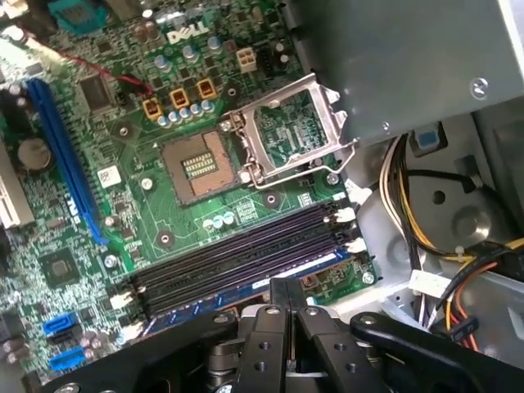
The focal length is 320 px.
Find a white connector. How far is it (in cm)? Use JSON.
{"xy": [246, 57], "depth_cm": 19.8}
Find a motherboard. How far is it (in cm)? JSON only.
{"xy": [146, 221], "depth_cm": 21.2}
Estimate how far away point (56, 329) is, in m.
0.204
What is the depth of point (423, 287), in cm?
19.9
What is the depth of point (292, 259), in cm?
21.1
